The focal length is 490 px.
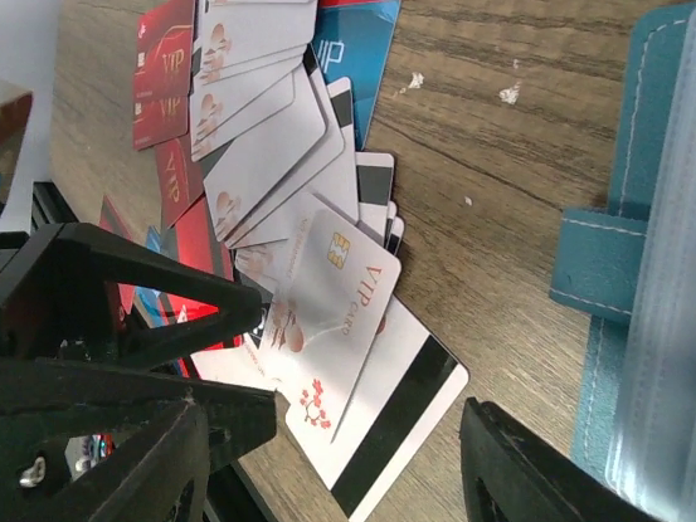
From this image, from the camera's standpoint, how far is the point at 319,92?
18.2 cm

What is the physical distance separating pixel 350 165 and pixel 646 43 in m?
0.09

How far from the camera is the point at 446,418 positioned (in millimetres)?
153

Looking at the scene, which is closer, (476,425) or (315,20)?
(476,425)

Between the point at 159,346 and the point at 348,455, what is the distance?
85 mm

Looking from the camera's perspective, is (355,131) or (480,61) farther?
(355,131)

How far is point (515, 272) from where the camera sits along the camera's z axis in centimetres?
13.4

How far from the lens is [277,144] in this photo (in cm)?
19.8

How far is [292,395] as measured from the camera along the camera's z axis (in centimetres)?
20.6

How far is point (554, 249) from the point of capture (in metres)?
0.13

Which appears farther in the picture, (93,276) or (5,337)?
(93,276)

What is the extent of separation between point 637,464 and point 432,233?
8.0cm

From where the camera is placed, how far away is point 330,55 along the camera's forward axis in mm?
179

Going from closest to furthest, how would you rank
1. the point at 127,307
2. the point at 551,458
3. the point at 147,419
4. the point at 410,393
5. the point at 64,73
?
1. the point at 551,458
2. the point at 147,419
3. the point at 410,393
4. the point at 127,307
5. the point at 64,73

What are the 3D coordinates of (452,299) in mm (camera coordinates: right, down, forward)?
(31, 12, 149)

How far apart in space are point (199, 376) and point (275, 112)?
152 mm

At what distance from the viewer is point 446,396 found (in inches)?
5.97

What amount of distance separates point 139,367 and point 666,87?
0.19 m

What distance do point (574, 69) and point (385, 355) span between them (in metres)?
0.10

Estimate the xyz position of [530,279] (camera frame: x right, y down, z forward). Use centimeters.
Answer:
(4.8, 0.5, 13.1)

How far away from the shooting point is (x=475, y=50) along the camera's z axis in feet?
0.45

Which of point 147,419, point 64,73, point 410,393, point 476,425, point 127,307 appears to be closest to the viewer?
point 476,425

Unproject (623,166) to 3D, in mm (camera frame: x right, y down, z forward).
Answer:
(59, -20, 107)
